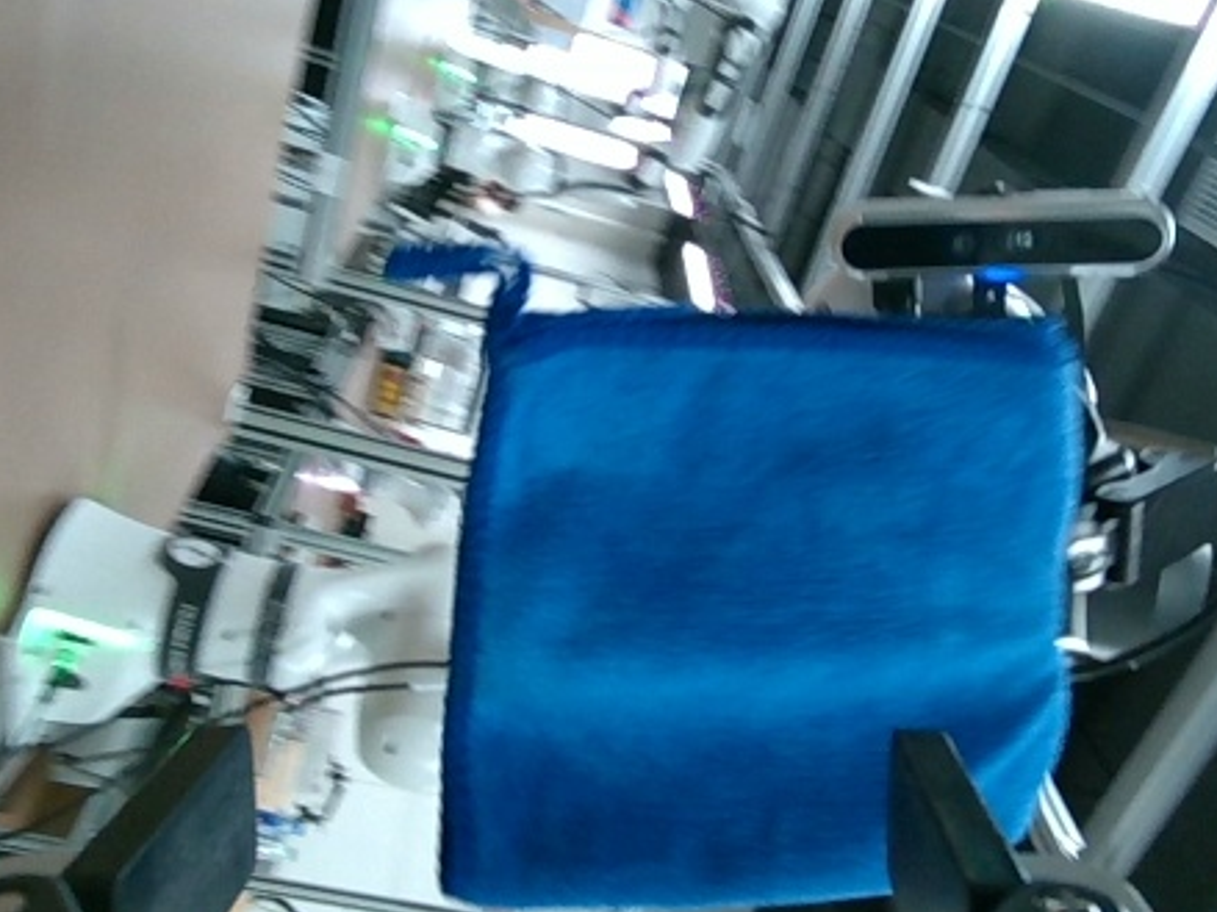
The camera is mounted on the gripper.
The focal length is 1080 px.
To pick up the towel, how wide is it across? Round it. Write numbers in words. eleven centimetres
